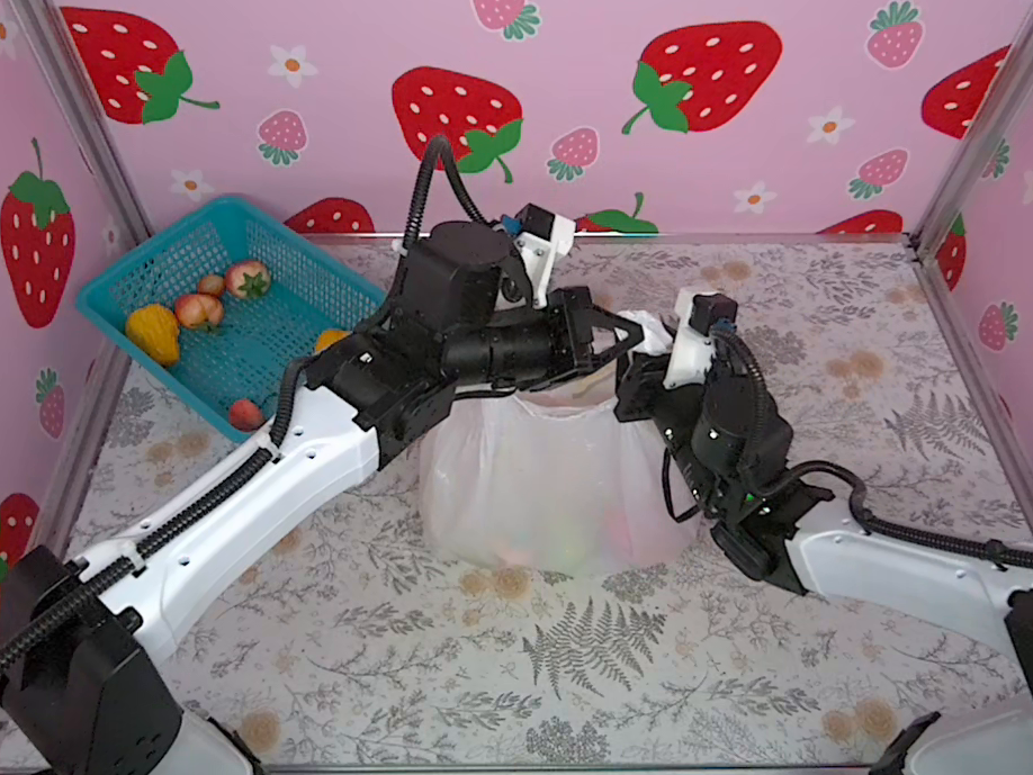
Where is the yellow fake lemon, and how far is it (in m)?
(155, 327), 1.068 m
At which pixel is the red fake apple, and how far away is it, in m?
(197, 311), 1.089 m
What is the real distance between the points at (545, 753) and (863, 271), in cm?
81.3
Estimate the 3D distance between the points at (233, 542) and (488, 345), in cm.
23.0
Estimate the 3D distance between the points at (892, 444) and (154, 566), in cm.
89.6
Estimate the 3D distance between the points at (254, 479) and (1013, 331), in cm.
101.5
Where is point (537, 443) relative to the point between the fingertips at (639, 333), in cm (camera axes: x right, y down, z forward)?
-8.5, 10.3, 5.9
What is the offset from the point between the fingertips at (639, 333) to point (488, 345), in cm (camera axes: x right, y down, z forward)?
-12.9, 0.8, -9.1
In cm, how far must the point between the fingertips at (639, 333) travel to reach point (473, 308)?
19.0
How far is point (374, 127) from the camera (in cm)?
113.5
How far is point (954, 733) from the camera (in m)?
0.61
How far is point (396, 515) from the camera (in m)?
0.96
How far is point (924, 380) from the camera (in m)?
1.09
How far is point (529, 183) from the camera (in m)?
1.21
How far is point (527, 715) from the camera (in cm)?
82.0
